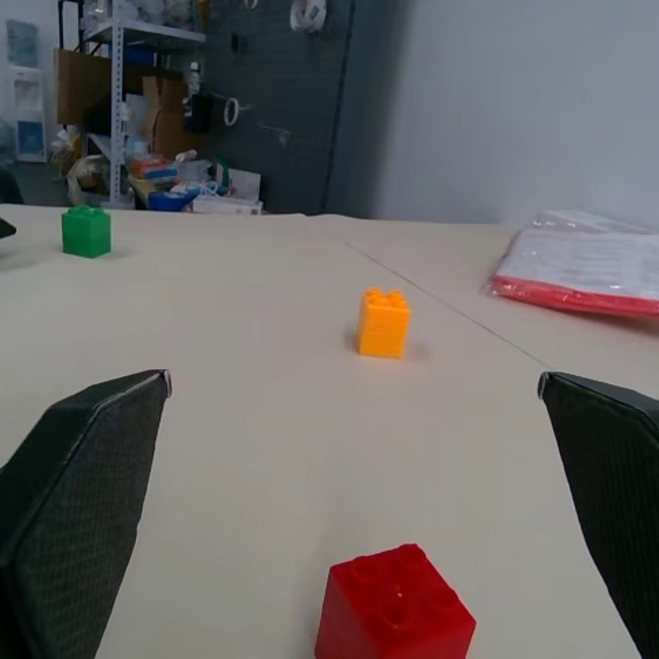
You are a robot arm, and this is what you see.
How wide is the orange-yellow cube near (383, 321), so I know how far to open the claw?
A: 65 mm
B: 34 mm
B: 34 mm

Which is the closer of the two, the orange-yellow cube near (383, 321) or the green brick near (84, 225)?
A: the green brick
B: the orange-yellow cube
B: the orange-yellow cube

